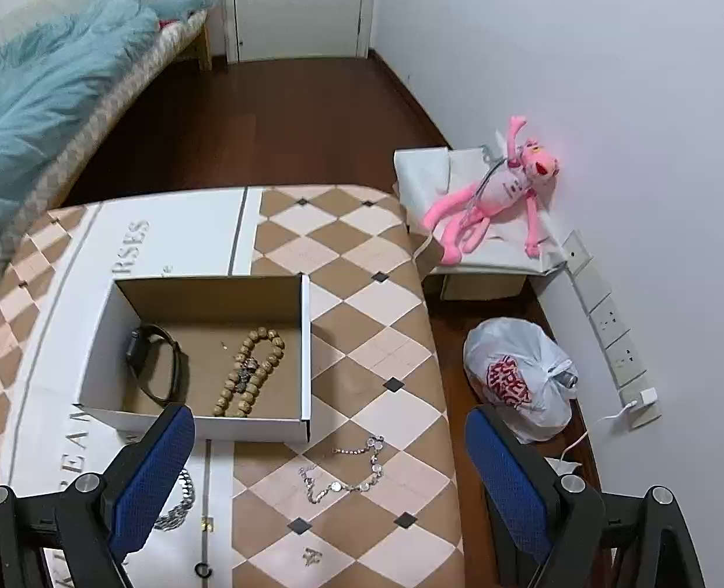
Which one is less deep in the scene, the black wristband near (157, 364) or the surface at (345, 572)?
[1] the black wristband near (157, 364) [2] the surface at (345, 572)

2

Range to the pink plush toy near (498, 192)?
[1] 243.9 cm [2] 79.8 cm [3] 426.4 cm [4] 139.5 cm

2

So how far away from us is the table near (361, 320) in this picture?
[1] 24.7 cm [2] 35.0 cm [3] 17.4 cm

2

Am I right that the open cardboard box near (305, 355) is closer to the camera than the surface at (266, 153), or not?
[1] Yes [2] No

1

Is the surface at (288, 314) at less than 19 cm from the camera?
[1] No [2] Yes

1

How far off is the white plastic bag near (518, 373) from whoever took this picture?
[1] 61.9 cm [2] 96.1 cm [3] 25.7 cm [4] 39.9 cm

1

